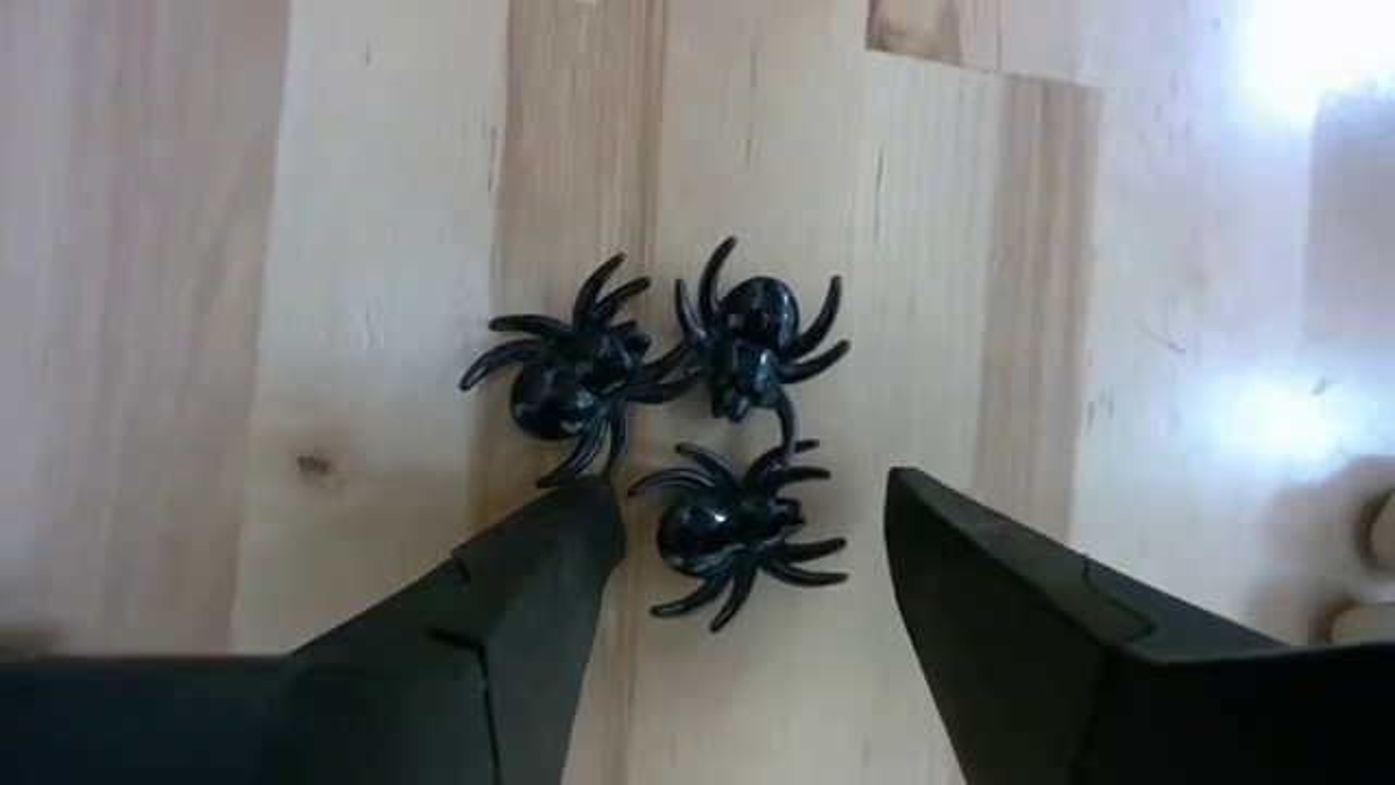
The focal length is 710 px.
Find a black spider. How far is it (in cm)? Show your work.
Location: (578, 382)
Edge pixels: (545, 316), (623, 458)
Apparent span = √((623 − 545)² + (458 − 316)²) = 162 px
Real span ≈ 2.2 cm
Depth = focal length × real span / apparent span = 710 × 2.2 / 162 = 9.6 cm
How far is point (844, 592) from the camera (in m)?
0.11
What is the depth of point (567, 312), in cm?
10.0
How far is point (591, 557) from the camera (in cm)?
9.1
